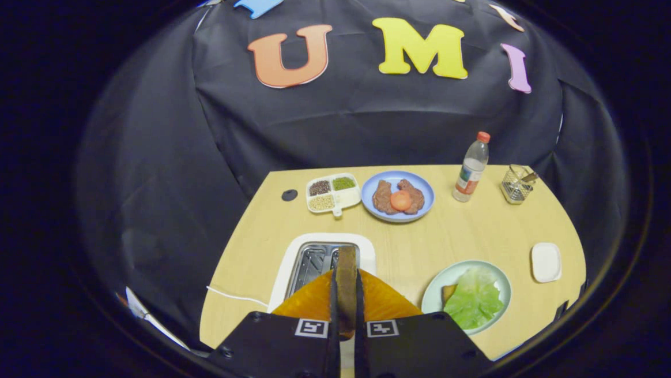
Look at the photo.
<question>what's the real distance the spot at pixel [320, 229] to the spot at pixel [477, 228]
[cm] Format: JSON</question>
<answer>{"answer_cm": 41.2}</answer>
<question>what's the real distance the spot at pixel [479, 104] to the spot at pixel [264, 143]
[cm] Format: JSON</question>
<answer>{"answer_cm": 93.1}</answer>
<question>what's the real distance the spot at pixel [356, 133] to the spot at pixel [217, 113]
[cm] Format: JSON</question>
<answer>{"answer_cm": 60.1}</answer>
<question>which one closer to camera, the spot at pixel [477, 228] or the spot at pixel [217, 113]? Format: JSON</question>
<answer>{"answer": "spot at pixel [477, 228]"}</answer>
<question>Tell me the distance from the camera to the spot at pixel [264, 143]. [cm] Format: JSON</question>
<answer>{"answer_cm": 71.6}</answer>
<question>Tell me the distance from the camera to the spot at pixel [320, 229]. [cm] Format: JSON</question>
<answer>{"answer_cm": 45.0}</answer>
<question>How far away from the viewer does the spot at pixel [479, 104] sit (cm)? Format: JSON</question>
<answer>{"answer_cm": 51.2}</answer>
